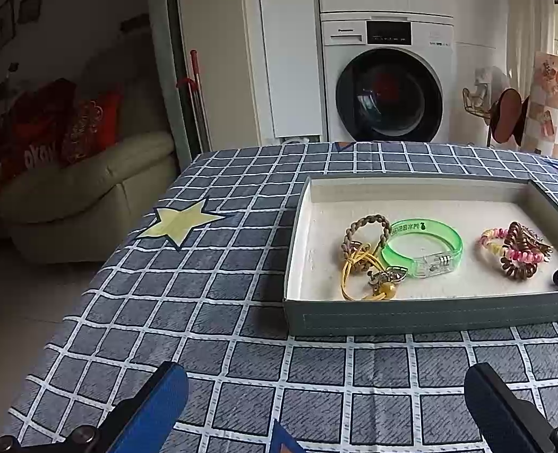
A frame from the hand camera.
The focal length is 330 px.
- Distance (the checked tablecloth at <236, 299>, the tray at <450, 318>): 17 cm.
- excess range of the spot at <259, 101> relative to the tray at <450, 318>: 110 cm.
- the checked tablecloth at <236, 299> z-depth: 28 cm.
- farther of the spot at <277, 31> and the spot at <479, 273>: The spot at <277, 31>.
- measured depth of the spot at <548, 196>: 29 cm.
